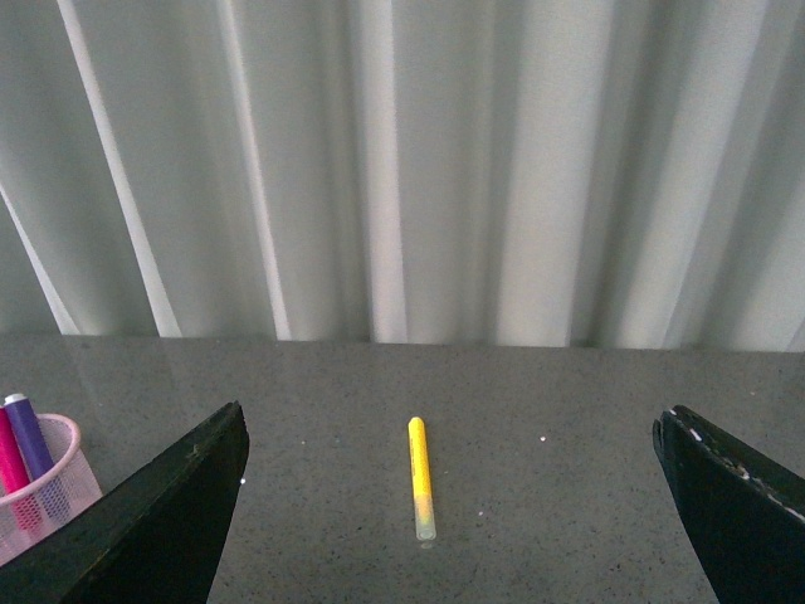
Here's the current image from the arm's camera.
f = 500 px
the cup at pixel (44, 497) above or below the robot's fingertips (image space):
below
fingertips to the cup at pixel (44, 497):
36.6 cm
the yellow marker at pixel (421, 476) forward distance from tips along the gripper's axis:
23.5 cm
